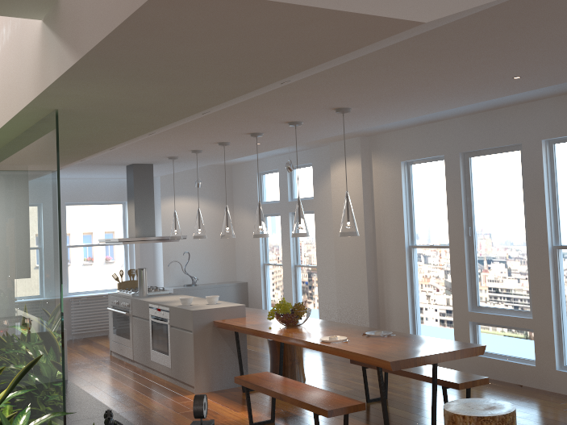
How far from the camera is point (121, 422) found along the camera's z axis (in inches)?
192

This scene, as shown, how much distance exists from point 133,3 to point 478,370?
6.33 m

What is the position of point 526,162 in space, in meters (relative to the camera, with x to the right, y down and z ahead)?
(2.32, -0.48, 6.78)

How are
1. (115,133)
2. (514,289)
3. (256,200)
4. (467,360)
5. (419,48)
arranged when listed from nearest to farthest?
(419,48)
(115,133)
(514,289)
(467,360)
(256,200)

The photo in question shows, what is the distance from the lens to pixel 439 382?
564 cm

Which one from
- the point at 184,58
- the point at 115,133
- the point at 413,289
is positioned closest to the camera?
the point at 184,58

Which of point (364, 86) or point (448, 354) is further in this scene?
point (448, 354)

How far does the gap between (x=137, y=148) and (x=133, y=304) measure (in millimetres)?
2198

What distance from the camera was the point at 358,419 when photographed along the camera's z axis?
6016 mm

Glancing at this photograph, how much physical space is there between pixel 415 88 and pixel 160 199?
7.52m

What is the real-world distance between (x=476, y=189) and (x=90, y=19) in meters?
5.73

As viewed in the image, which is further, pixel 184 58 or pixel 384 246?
pixel 384 246

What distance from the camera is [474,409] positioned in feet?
15.3

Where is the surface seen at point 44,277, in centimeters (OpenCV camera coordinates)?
(-127, 34, 384)

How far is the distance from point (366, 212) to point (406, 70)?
477 centimetres

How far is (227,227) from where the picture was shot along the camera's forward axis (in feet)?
24.1

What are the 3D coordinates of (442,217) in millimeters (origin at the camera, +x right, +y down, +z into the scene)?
(1780, 53, 7984)

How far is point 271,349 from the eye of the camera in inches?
299

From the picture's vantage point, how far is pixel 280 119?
596 centimetres

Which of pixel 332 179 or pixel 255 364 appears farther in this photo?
pixel 332 179

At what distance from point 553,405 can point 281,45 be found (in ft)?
16.1

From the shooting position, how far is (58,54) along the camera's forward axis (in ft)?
9.31

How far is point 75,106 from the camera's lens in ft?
11.5
